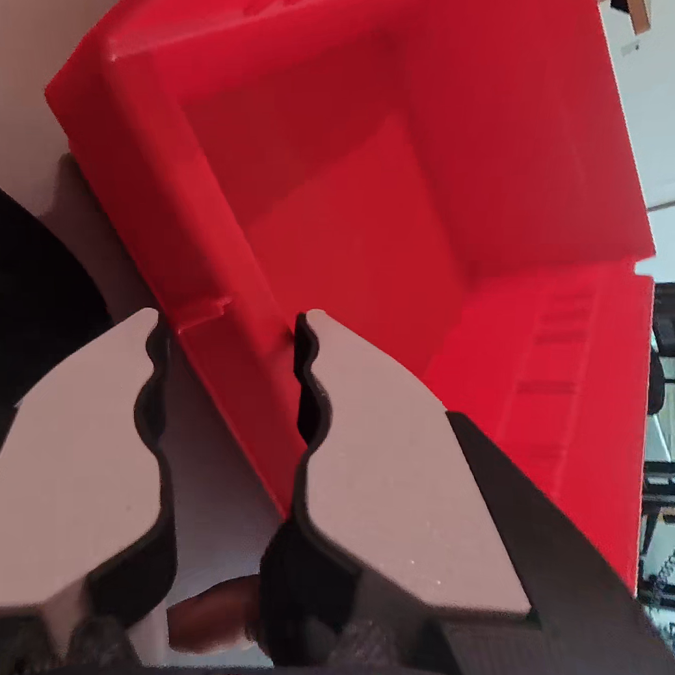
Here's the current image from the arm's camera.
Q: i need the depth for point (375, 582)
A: roughly 68 millimetres
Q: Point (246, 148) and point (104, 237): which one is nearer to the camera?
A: point (104, 237)
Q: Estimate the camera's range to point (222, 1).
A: roughly 129 millimetres
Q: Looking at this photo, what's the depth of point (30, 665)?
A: roughly 55 millimetres
